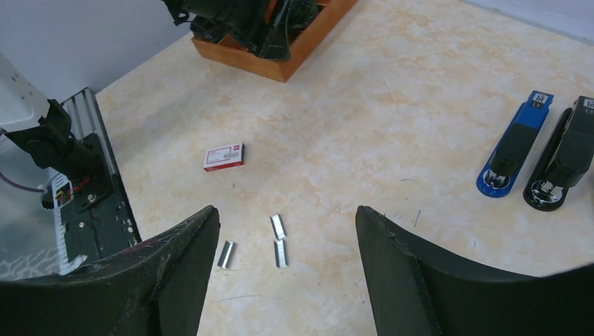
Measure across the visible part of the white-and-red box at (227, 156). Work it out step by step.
Real span: about 6.9 cm
Endpoints: (204, 161), (243, 153)
Span in pixels = sqrt((243 - 204)^2 + (161 - 153)^2) = 40 px
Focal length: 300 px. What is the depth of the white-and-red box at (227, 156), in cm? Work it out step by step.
Distance = focal length * real span / span in pixels = 300 * 6.9 / 40 = 51.8 cm
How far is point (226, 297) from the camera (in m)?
0.387
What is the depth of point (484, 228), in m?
0.345
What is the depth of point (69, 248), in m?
0.494
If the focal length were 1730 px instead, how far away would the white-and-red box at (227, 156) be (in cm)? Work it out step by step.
Distance = focal length * real span / span in pixels = 1730 * 6.9 / 40 = 298.4 cm
